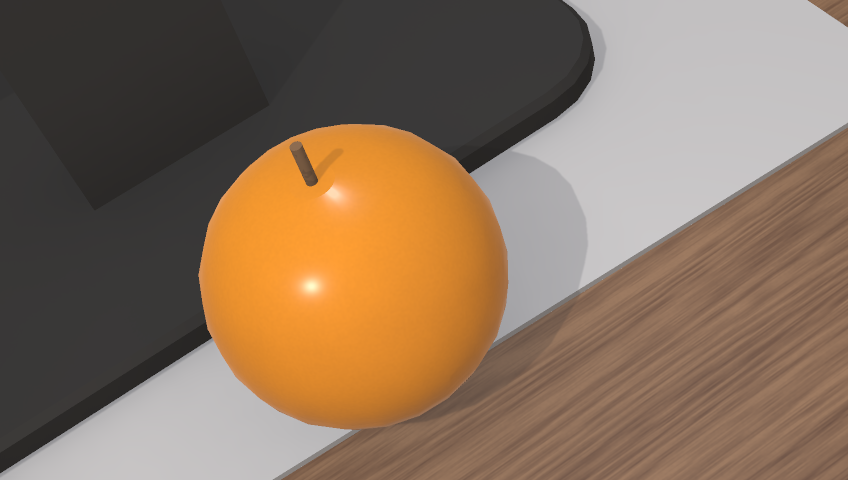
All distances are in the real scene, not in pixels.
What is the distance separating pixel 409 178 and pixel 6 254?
13.7 cm

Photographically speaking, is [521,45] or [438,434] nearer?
[438,434]

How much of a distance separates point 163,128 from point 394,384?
4.72 inches

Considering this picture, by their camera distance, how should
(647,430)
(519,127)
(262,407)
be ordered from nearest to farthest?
(647,430)
(262,407)
(519,127)

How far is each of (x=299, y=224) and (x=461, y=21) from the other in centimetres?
12.5

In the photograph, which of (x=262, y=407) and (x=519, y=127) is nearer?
(x=262, y=407)

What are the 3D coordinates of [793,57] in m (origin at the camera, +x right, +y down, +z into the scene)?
(0.095, -0.047, 0.314)

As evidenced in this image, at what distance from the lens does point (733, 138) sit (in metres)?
0.301

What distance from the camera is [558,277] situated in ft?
0.941

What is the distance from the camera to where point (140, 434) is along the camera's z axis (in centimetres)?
28.7

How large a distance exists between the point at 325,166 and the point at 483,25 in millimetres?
111

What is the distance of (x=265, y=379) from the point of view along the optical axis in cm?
24.2

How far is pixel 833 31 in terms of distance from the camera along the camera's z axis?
316 millimetres

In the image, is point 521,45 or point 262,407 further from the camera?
point 521,45

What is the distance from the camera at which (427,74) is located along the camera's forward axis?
0.329m

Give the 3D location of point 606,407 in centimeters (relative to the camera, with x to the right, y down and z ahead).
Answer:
(3.9, 3.6, 26.3)

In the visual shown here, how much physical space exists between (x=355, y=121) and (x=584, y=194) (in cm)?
6.5

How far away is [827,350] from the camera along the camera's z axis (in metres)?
0.259

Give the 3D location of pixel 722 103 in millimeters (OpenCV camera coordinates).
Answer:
(76, -35, 310)

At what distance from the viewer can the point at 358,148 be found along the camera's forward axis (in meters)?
0.245

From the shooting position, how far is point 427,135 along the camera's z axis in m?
0.314

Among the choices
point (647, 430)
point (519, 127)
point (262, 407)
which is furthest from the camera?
point (519, 127)

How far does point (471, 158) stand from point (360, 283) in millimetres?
88
